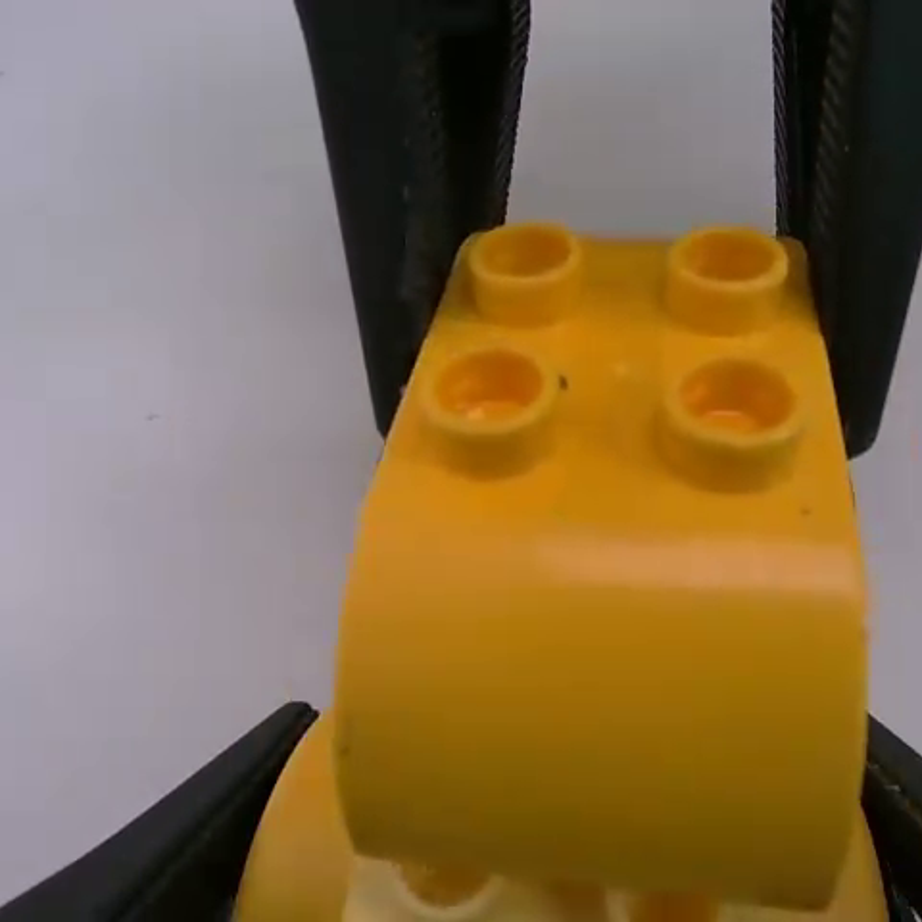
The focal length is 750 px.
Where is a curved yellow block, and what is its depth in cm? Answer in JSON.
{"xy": [602, 690], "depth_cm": 4.5}
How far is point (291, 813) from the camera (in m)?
0.068
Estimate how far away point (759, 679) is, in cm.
4.4
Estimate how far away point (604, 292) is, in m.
0.064
